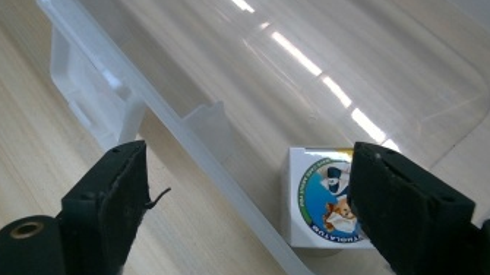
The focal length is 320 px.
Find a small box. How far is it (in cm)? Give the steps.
Location: (321, 225)
Edges: (327, 149), (327, 247)
Size in pixels = 247 − 149 = 98 px
True size ≈ 4.3 cm
Depth = focal length × true size ÷ size in pixels = 320 × 4.3 ÷ 98 = 14.0 cm
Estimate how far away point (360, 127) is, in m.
0.211
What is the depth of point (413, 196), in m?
0.072
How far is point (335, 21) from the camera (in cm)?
23.1
